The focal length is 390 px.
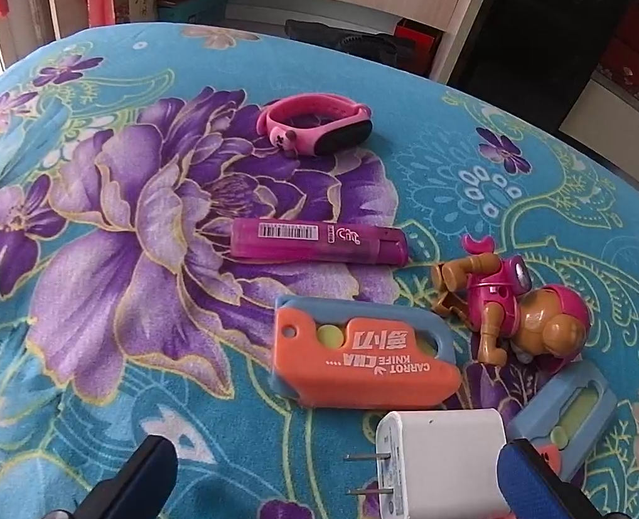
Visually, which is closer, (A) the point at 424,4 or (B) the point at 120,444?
(B) the point at 120,444

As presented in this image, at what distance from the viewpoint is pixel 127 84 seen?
0.249 m

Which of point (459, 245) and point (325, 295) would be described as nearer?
point (325, 295)

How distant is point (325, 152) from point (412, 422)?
0.156 m

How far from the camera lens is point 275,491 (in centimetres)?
11.3

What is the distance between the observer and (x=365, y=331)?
5.38 inches

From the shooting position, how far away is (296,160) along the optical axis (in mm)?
217

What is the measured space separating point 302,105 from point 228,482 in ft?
0.695

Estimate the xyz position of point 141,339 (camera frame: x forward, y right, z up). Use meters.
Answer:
(0.140, -0.071, -0.029)

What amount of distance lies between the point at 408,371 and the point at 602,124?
51.91 inches

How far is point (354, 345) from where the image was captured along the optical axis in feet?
0.434

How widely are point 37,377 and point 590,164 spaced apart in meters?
0.418

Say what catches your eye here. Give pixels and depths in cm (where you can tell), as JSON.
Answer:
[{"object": "pink watch", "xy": [315, 126]}, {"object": "blue floral cloth", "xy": [14, 386], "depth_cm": 11.5}, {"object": "pink marker", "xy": [318, 240], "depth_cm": 17.1}, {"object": "white charger plug", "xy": [444, 471], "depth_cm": 10.3}, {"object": "orange carrot knife toy", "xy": [359, 361], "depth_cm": 12.9}]

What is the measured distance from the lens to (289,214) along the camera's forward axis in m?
0.191

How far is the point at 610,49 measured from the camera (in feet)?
2.935

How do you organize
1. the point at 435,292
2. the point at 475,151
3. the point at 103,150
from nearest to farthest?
the point at 435,292, the point at 103,150, the point at 475,151

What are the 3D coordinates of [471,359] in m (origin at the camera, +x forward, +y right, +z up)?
(0.159, 0.069, -0.044)

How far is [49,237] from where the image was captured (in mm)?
160
